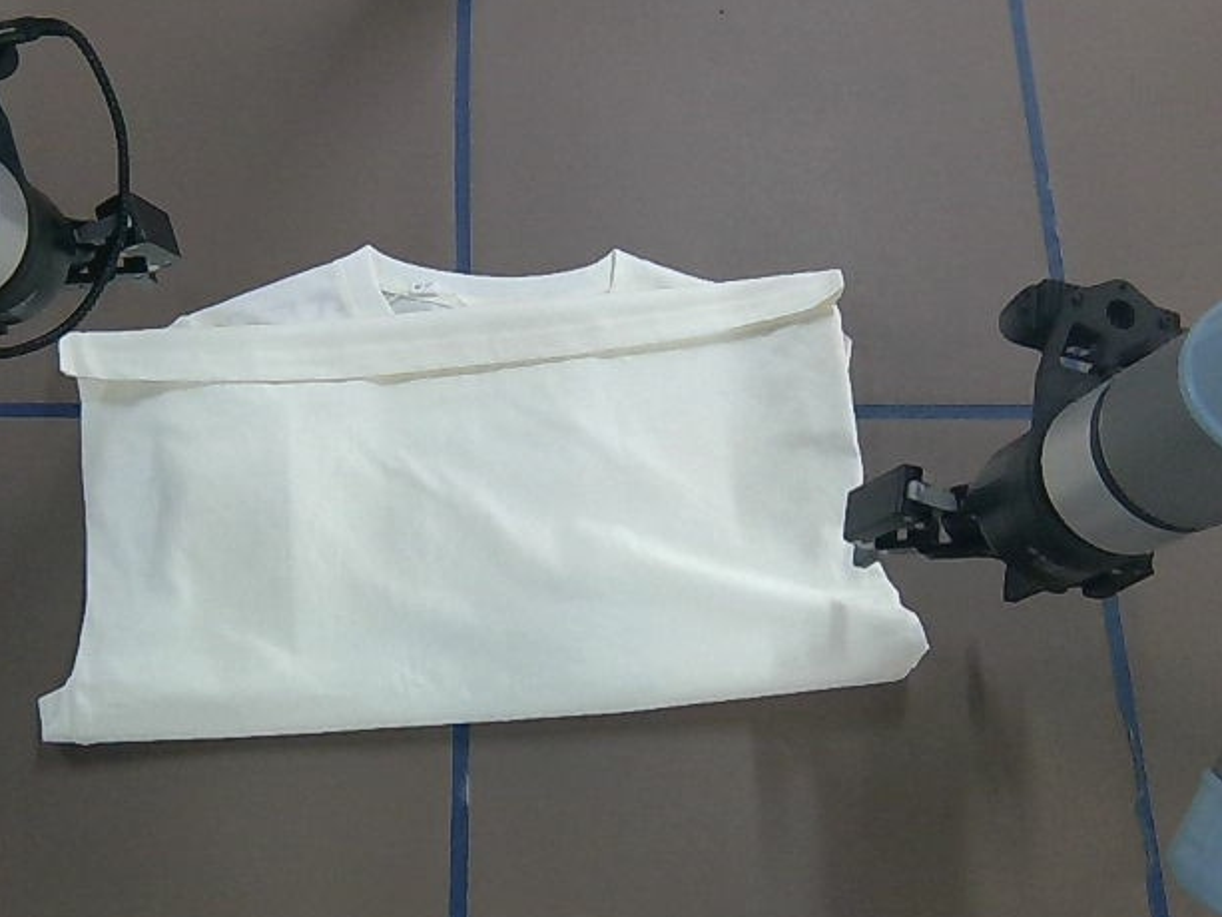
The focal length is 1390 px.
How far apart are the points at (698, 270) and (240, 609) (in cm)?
38.0
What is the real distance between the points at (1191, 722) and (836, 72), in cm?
50.6
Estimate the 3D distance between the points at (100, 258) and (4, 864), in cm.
34.5
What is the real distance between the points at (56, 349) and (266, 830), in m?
0.342
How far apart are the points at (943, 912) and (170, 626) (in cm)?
47.6
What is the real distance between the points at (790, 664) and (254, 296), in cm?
42.3
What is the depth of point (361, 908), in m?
0.789
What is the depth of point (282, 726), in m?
0.814
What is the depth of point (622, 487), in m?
0.872
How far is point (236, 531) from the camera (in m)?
0.852
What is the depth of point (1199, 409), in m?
0.523
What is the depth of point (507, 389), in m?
0.897
